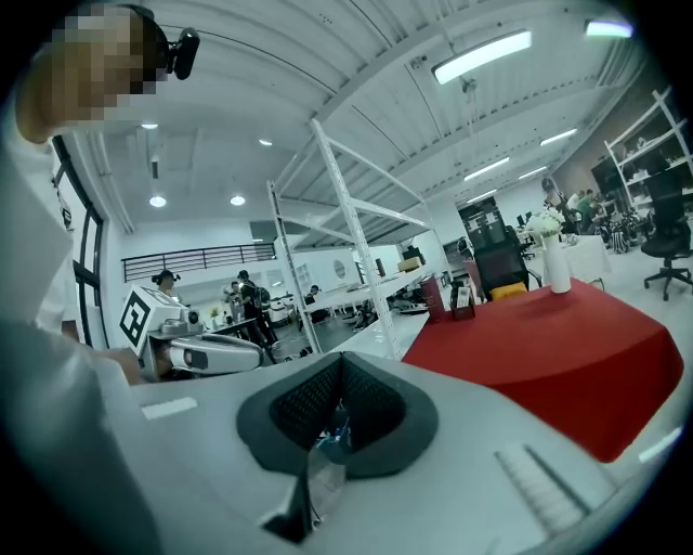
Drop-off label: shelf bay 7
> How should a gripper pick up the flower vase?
Grip its body gently and keep it upright.
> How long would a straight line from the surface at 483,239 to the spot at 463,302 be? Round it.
It comes to 5.6 metres.
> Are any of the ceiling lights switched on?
Yes, several are lit.
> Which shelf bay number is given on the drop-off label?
The label gives shelf bay 7.
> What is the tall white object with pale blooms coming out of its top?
It is a vase holding flowers.
